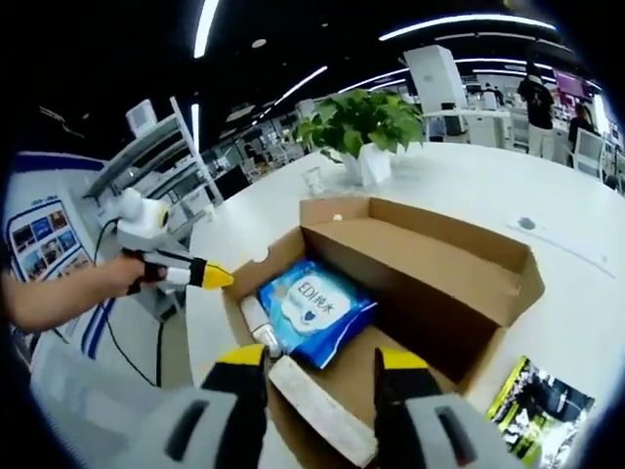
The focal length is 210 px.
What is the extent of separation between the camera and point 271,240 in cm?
51.8

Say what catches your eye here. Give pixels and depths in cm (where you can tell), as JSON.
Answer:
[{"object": "open shoe box", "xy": [459, 282]}, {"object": "white bottle", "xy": [258, 328], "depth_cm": 23.2}]

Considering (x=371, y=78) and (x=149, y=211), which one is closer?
(x=149, y=211)

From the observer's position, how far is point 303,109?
207.75 inches

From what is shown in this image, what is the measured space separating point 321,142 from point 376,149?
0.160 m

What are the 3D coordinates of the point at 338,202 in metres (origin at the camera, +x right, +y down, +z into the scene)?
(0.030, -0.085, 0.352)

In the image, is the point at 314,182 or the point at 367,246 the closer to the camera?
the point at 367,246

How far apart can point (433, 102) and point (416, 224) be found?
5517mm

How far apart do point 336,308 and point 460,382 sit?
0.160 metres

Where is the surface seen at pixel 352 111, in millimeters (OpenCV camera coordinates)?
(78, -355, 433)

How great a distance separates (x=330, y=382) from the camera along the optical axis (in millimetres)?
191

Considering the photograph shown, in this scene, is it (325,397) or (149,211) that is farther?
(149,211)

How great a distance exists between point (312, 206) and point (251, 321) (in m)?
0.197

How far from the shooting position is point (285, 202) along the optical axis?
2.425 ft

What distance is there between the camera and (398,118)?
0.399 m

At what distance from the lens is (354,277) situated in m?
0.247

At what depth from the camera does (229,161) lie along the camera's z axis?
523.4 cm

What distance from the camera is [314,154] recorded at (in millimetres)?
1515
